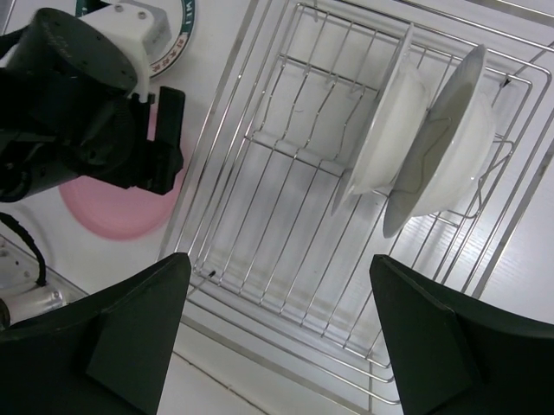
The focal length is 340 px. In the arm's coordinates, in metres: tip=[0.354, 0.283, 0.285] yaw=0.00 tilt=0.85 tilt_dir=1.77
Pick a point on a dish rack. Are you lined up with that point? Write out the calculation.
Dish rack: pixel (281, 293)
Where the gripper would land if it went straight down: (329, 221)
Offset right in the picture ~ -0.064 m
Offset up in the picture ~ -0.097 m
Picture right, in the arm's axes = (cos(yaw), sin(yaw)) = (cos(0.00), sin(0.00)) = (1.000, 0.000)
Picture up, in the arm's axes = (-sin(yaw), cos(yaw)) = (0.000, 1.000)
Move = offset right * picture right + offset up * picture up = -0.064 * (1.000, 0.000) + (-0.097) * (0.000, 1.000) = (-0.064, -0.097) m
Target = tip + move = (0.354, 0.283) + (-0.064, -0.097) = (0.290, 0.186) m
Length of the move = sqrt((-0.064)**2 + (-0.097)**2) = 0.116 m
Lined up (within 0.02 m)? 0.116 >= 0.02, so no
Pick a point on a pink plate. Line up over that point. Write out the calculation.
Pink plate: pixel (116, 213)
Where the gripper would land if it went straight down: (329, 221)
Offset right in the picture ~ -0.304 m
Offset up in the picture ~ 0.010 m
Picture right, in the arm's axes = (cos(yaw), sin(yaw)) = (cos(0.00), sin(0.00)) = (1.000, 0.000)
Picture up, in the arm's axes = (-sin(yaw), cos(yaw)) = (0.000, 1.000)
Move = offset right * picture right + offset up * picture up = -0.304 * (1.000, 0.000) + 0.010 * (0.000, 1.000) = (-0.304, 0.010) m
Target = tip + move = (0.354, 0.283) + (-0.304, 0.010) = (0.050, 0.293) m
Length of the move = sqrt((-0.304)**2 + 0.010**2) = 0.304 m
Lined up before the move (within 0.02 m)? 0.304 >= 0.02, so no
